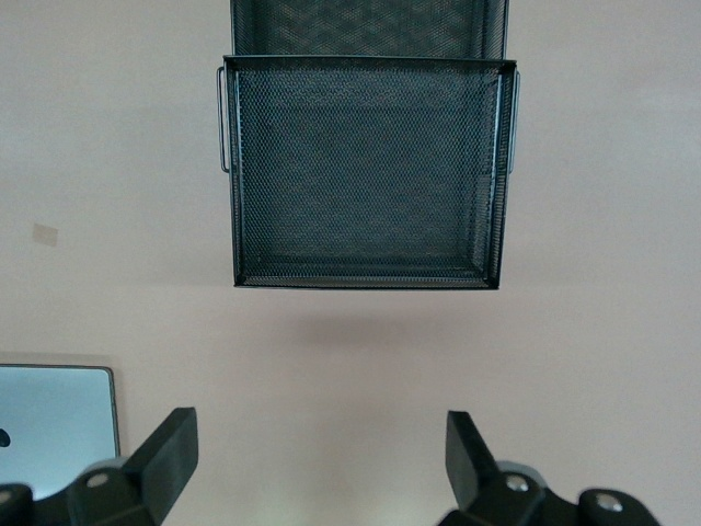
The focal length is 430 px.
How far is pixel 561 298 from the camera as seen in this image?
21.75 inches

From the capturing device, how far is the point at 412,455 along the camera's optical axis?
23.40 inches

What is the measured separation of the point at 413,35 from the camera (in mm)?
488

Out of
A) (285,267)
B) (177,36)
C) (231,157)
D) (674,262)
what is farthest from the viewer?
(674,262)

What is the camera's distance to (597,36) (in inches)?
19.31

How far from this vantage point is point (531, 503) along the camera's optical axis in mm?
97

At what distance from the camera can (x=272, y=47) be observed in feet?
1.60

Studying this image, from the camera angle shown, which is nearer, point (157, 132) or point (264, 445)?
point (157, 132)

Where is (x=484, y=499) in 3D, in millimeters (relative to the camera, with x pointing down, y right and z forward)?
(56, 31, 100)

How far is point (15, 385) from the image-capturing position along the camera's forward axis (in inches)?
22.27

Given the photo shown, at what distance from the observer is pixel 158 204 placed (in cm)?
52.5

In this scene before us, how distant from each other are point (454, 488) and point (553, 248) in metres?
0.47

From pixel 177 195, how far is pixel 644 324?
0.63 metres

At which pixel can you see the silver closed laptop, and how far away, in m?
(56, 423), 0.577 m

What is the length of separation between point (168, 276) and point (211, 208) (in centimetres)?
10.7

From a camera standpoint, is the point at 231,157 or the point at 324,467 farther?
the point at 324,467

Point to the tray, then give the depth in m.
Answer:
(368, 175), 0.519 m

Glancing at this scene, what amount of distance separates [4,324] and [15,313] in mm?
22

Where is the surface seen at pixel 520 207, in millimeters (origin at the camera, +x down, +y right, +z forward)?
(-72, 210, 531)
